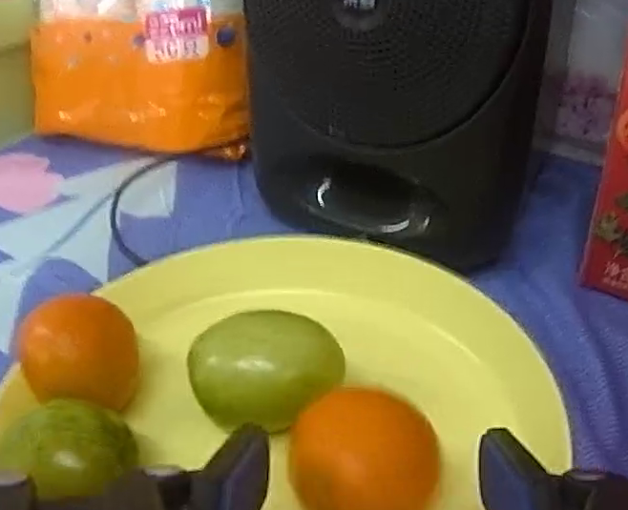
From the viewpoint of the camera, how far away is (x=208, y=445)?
0.218 meters

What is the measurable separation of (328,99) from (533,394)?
0.137 m

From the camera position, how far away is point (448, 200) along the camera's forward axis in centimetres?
26.9

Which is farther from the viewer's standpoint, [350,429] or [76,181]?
[76,181]

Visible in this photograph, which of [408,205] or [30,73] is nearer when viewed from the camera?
[408,205]

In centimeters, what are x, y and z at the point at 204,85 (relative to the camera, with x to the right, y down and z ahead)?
(-5.6, -8.6, 35.0)

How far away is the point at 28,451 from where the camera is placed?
0.184 m

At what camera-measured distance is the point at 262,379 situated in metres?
0.205

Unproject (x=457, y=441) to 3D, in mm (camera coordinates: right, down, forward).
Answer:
(44, 58, 211)

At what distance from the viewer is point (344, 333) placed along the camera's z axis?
0.833 feet

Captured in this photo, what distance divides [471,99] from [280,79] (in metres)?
0.081

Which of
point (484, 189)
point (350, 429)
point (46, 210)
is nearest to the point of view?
point (350, 429)

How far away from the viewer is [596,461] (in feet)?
0.656

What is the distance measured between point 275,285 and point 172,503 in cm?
17.9

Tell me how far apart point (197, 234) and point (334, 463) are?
0.161 metres

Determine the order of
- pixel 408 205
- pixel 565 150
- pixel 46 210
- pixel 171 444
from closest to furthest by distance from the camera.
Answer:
pixel 171 444, pixel 408 205, pixel 46 210, pixel 565 150

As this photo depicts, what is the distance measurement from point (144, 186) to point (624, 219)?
22.7 cm

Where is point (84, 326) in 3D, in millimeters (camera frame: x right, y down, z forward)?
(-73, 22, 217)

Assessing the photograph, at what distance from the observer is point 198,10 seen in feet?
1.112

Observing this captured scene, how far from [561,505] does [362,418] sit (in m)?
0.094

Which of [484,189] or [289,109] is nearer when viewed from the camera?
[484,189]

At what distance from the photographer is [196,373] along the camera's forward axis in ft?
0.701

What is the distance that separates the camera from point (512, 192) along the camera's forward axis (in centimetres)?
26.6
